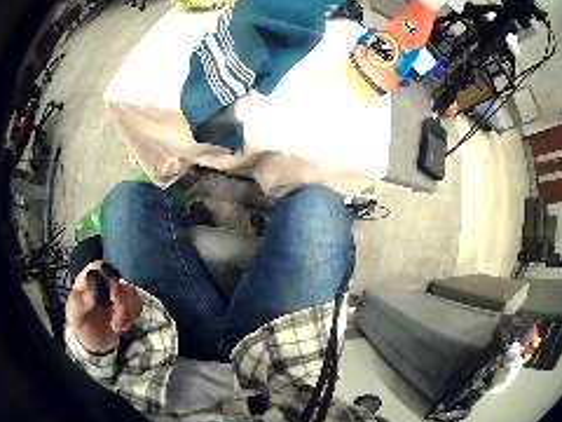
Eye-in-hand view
pixel x=375, y=144 camera depth (centimeters): 27.3
pixel x=204, y=80 observed depth (centimeters): 23.1
pixel x=261, y=134 distance to camera (centimeters): 27.1
